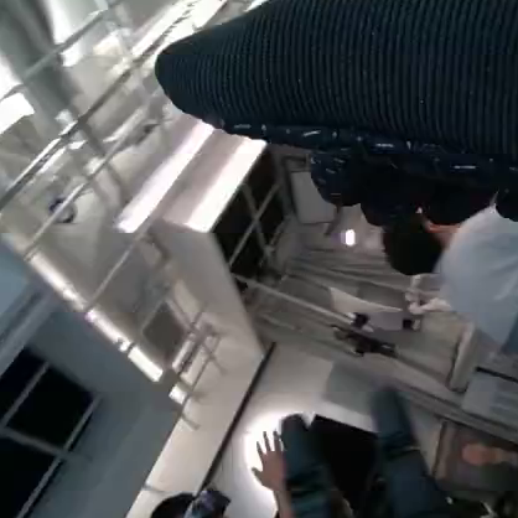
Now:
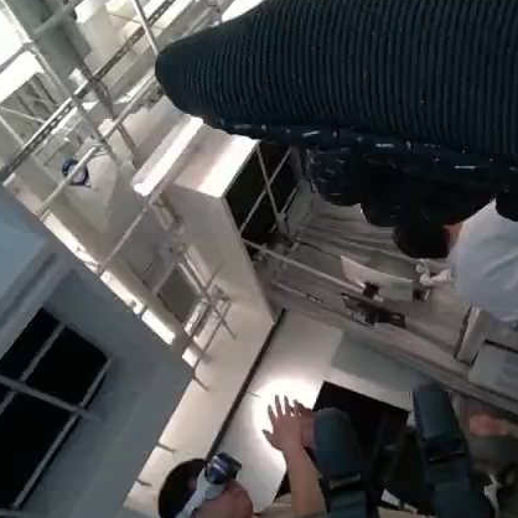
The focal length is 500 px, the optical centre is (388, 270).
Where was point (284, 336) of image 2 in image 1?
[274, 370]
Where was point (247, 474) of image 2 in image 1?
[236, 513]
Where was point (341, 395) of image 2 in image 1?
[331, 427]
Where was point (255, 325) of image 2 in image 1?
[245, 360]
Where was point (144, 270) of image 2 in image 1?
[130, 308]
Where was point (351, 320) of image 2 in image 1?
[341, 351]
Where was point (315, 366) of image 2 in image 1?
[305, 399]
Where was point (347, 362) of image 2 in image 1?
[338, 394]
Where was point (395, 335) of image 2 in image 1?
[386, 364]
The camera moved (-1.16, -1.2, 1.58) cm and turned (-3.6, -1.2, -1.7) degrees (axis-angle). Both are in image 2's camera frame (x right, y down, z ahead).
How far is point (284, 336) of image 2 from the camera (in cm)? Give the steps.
In image 1: (274, 370)
Lens distortion: small
With the camera's turn undone = (274, 370) rotated by (3.6, 1.2, 1.7) degrees = (284, 334)
Disparity in y = 334 − 336 = -2 px, too small to triangulate
Depth ≈ 442.8 cm
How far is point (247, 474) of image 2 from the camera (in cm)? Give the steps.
In image 1: (236, 513)
Lens distortion: small
With the camera's turn undone = (236, 513) rotated by (3.6, 1.2, 1.7) degrees = (245, 470)
Disparity in y = 470 − 474 = -4 px, too small to triangulate
Depth ≈ 393.4 cm
